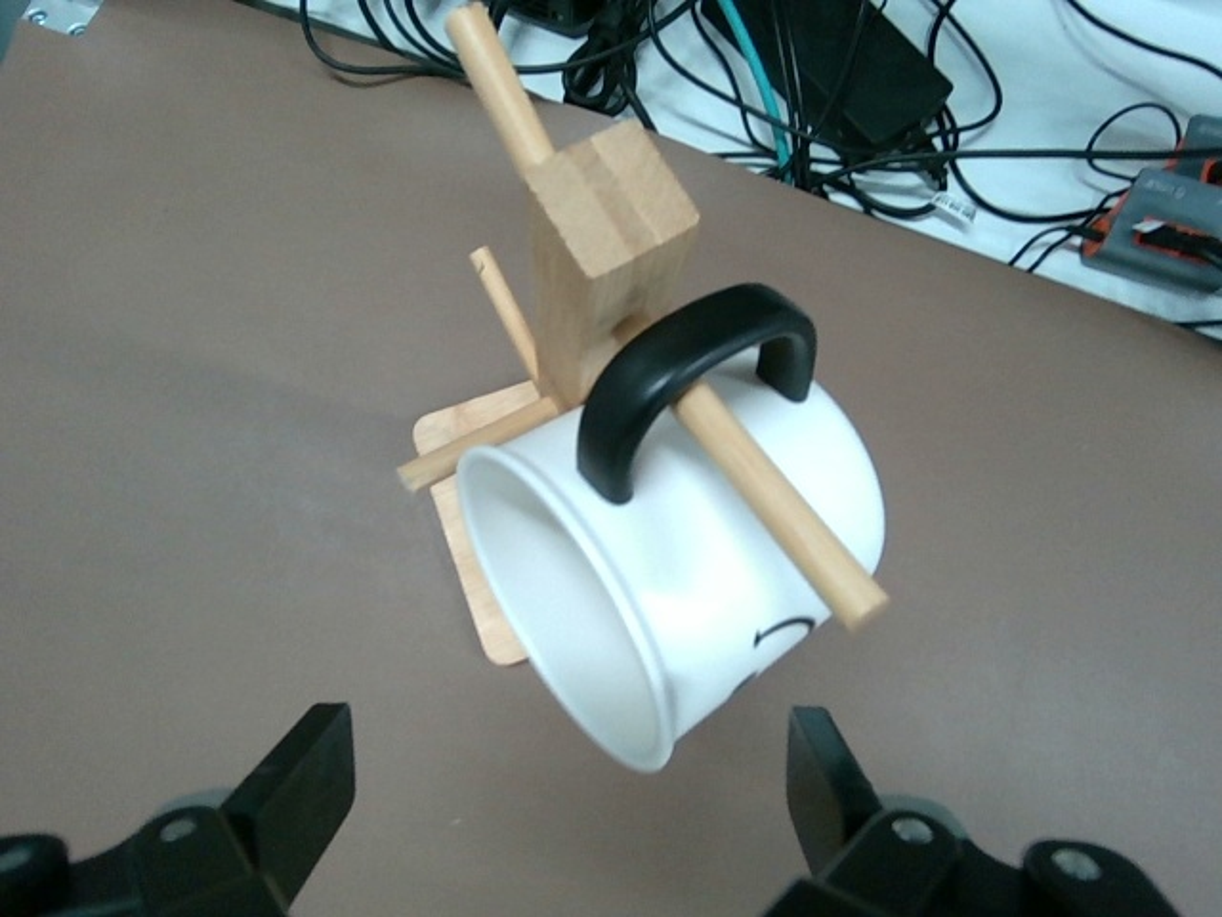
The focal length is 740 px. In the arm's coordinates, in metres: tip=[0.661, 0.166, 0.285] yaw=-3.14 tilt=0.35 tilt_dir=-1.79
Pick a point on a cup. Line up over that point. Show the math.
Cup: at (646, 593)
Spot straight below the gripper: (567, 721)
Error right in the image ≈ 0.017 m
Error up in the image ≈ 0.033 m
Image right, in the arm's axes = (cos(yaw), sin(yaw)) = (cos(-3.14), sin(-3.14)) = (-1.000, -0.002)
Image up, in the arm's axes = (-sin(yaw), cos(yaw)) = (0.002, -1.000)
Move = error right × image right + error up × image up = 0.017 × (-1.000, -0.002) + 0.033 × (0.002, -1.000) = (-0.017, -0.033) m
Goal = tip + move = (0.661, 0.166) + (-0.017, -0.033) = (0.644, 0.133) m
Distance to move = √((-0.017)² + (-0.033)²) = 0.037 m
Lined up before moving (within 0.02 m)? 0.037 ≥ 0.02, so no
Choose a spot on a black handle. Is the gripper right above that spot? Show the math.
Black handle: at (732, 319)
Spot straight below the gripper: (567, 721)
Error right in the image ≈ 0.034 m
Error up in the image ≈ 0.088 m
Image right, in the arm's axes = (cos(yaw), sin(yaw)) = (cos(-3.14), sin(-3.14)) = (-1.000, -0.002)
Image up, in the arm's axes = (-sin(yaw), cos(yaw)) = (0.002, -1.000)
Move = error right × image right + error up × image up = 0.034 × (-1.000, -0.002) + 0.088 × (0.002, -1.000) = (-0.034, -0.088) m
Goal = tip + move = (0.661, 0.166) + (-0.034, -0.088) = (0.627, 0.078) m
Distance to move = √((-0.034)² + (-0.088)²) = 0.094 m
Lined up (within 0.02 m)? 0.094 ≥ 0.02, so no
